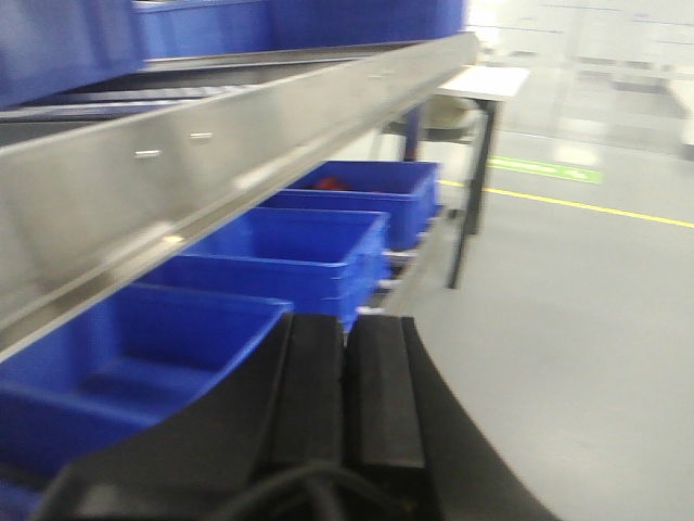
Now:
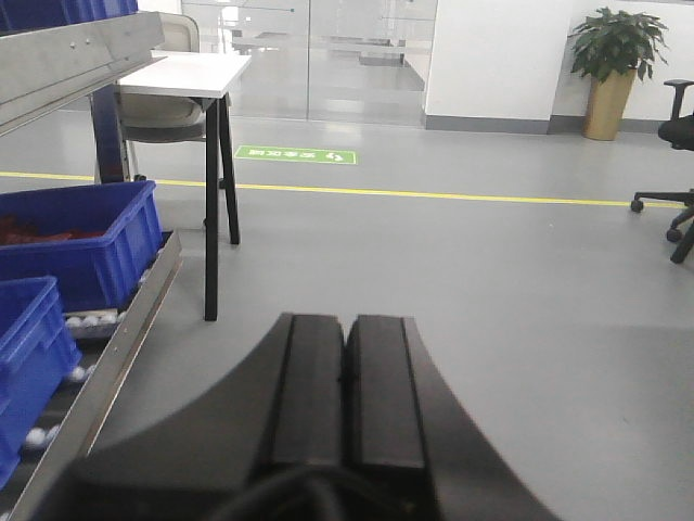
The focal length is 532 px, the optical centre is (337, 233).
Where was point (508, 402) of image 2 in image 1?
[472, 353]
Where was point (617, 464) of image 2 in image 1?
[559, 397]
